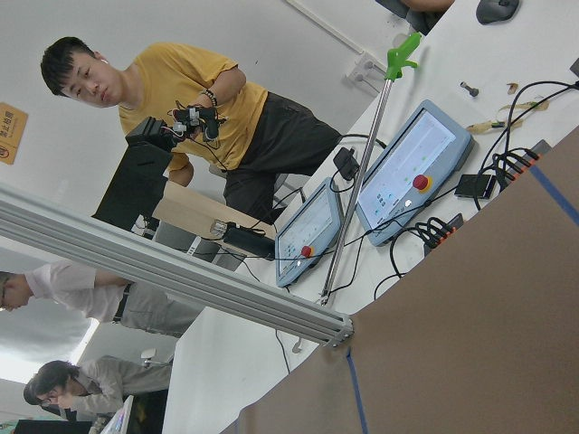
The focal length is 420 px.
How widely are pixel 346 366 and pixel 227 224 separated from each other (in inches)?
27.75

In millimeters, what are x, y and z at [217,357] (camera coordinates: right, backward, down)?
(-252, -1443, 490)

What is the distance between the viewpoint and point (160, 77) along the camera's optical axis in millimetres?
1522

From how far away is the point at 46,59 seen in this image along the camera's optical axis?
1423 mm

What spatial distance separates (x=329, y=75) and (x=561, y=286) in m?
2.138

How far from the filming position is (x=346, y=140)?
123.7cm

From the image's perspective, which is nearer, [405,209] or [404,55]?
[405,209]

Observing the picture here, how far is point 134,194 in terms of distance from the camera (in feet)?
4.163

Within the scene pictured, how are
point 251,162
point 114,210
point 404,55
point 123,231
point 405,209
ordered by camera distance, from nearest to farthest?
point 123,231, point 405,209, point 404,55, point 114,210, point 251,162

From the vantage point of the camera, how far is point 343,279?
99.0 centimetres

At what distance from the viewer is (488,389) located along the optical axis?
1.567 feet

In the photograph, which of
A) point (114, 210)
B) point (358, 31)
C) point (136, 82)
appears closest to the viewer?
point (114, 210)

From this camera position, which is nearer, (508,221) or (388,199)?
(508,221)

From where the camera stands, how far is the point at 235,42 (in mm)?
2244

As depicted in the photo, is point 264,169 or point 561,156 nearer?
point 561,156

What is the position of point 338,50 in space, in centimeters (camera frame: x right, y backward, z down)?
(26.7, -231.7, -91.7)

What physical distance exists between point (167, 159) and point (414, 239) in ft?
2.378

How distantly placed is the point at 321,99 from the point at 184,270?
207.0 centimetres

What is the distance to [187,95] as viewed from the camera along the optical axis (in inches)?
61.25

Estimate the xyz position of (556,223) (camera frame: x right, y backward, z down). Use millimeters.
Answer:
(311, -487, 10)

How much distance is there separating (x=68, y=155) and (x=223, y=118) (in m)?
1.564

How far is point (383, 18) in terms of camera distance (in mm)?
2249

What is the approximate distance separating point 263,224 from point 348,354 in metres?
0.805
